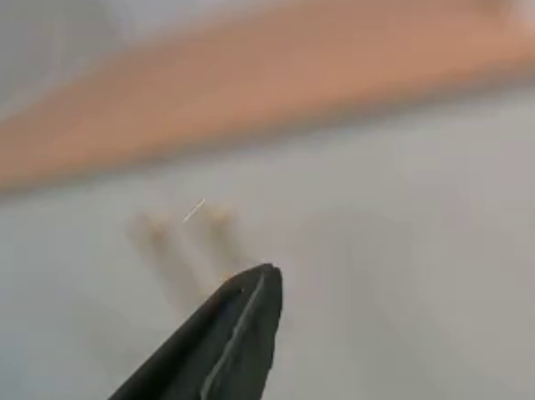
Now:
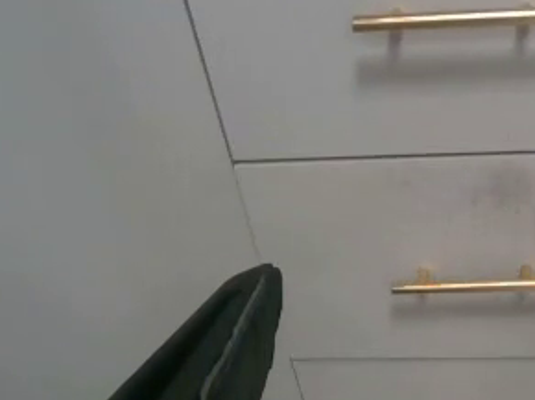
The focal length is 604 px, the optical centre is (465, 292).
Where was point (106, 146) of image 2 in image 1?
[499, 302]
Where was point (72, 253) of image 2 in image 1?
[453, 377]
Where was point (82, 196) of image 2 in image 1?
[471, 337]
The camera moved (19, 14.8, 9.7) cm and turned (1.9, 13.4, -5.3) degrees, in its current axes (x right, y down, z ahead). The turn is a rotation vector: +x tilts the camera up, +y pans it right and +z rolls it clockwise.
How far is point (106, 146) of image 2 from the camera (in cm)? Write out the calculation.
Same point in image 1: (499, 302)
Lens distortion: small
Corrected for the turn = (499, 302) rotated by (-1.9, -13.4, 5.3) degrees = (355, 319)
Parallax in x = 355 - 106 = 249 px
Pixels from centre = 355 - 465 = -110 px
Depth = (focal length · move right - pixels from centre · move ahead) / parallax = (604 · 19 - (-110) · 9.7) / 249 = (11476 - (-1067)) / 249 = 12543 / 249 = 50.4 cm
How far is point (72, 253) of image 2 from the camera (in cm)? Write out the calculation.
Same point in image 1: (453, 377)
Lens distortion: small
Corrected for the turn = (453, 377) rotated by (-1.9, -13.4, 5.3) degrees = (299, 393)
Parallax in x = 299 - 72 = 227 px
Pixels from centre = 299 - 465 = -166 px
Depth = (focal length · move right - pixels from centre · move ahead) / parallax = (604 · 19 - (-166) · 9.7) / 227 = (11476 - (-1610.2)) / 227 = 13086.2 / 227 = 57.6 cm
